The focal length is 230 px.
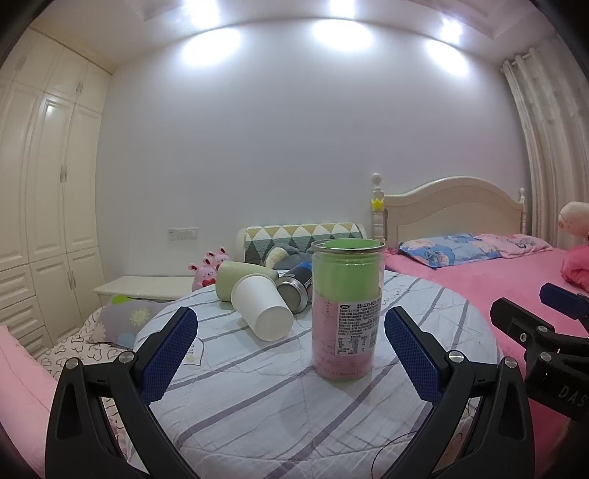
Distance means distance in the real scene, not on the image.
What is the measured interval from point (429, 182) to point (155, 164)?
6.372 feet

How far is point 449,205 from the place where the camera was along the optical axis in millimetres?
1315

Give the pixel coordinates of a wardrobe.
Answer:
(44, 202)

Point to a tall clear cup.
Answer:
[345,310]

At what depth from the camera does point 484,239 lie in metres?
1.188

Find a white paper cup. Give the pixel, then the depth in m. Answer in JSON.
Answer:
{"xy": [262, 308], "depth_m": 0.263}

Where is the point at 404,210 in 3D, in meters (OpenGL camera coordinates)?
(0.749, 0.205, -1.330)

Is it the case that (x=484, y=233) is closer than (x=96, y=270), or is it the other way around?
(x=484, y=233)

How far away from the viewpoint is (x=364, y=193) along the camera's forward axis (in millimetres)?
1361

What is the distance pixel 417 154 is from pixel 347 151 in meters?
0.515

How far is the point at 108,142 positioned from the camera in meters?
1.352

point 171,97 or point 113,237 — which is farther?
point 113,237

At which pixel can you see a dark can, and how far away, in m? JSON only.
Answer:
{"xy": [296, 289], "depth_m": 0.346}

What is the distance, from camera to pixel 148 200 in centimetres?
141.9

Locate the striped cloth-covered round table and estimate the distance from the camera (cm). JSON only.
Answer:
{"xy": [294, 406], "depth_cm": 15.5}

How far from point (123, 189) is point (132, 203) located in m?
0.165

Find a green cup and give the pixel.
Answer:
[239,279]

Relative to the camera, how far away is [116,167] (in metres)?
1.386

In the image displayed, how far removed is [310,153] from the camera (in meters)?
1.338

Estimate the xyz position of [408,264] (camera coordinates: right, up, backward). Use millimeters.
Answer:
(634, -118, -1087)

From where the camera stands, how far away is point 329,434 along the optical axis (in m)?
0.121

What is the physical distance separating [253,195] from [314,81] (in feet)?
2.952
